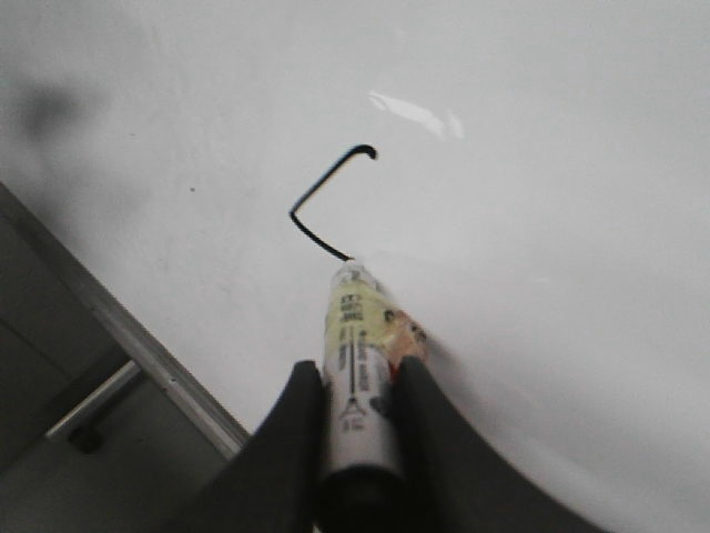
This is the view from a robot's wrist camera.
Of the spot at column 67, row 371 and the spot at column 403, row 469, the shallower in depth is the spot at column 403, row 469.
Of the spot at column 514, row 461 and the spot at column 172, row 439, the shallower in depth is the spot at column 514, row 461.
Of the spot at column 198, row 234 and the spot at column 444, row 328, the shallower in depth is the spot at column 444, row 328.
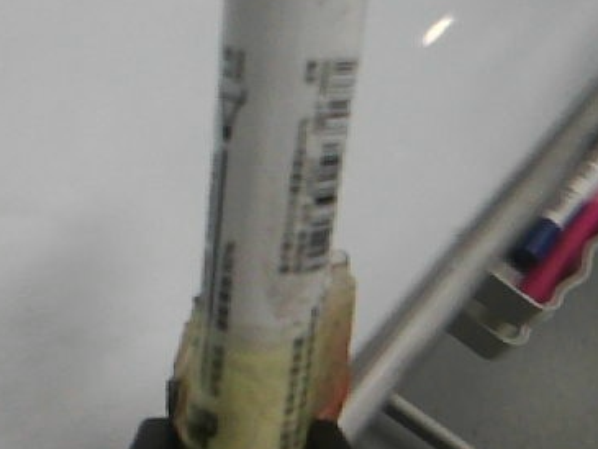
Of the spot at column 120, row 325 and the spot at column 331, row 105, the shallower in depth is the spot at column 331, row 105.
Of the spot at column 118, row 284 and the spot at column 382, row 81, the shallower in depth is the spot at column 118, row 284.
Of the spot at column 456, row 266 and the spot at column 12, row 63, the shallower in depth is the spot at column 12, row 63.
